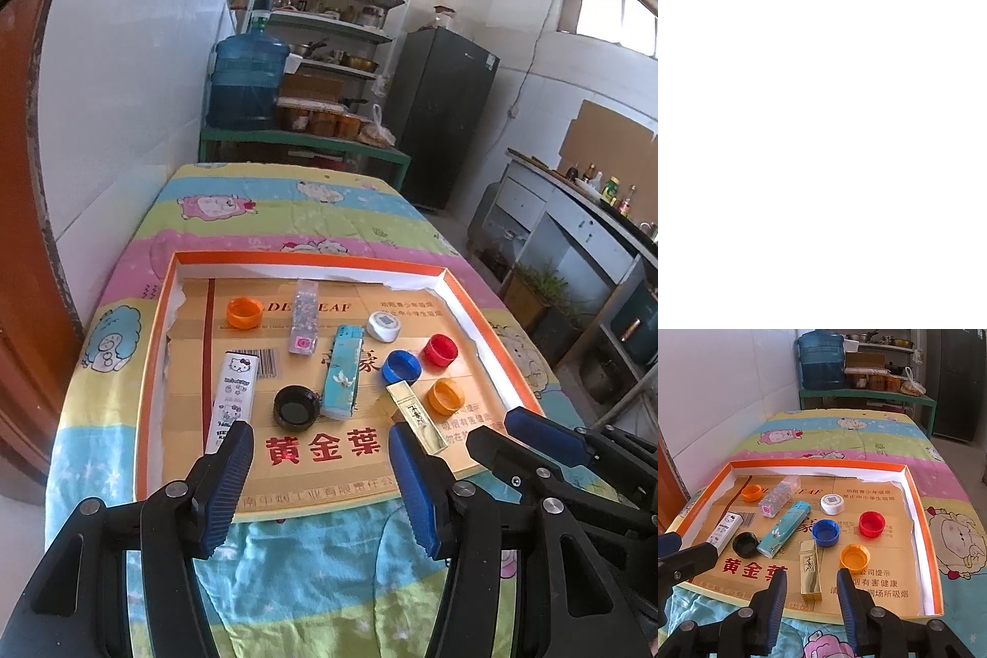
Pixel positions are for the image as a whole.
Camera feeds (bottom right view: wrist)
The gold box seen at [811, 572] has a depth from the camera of 18.1 centimetres.
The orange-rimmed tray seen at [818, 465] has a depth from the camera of 30.3 centimetres.
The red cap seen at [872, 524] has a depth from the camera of 23.0 centimetres.
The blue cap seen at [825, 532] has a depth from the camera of 22.5 centimetres.
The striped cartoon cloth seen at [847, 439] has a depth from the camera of 42.5 centimetres.
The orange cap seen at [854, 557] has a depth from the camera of 20.3 centimetres.
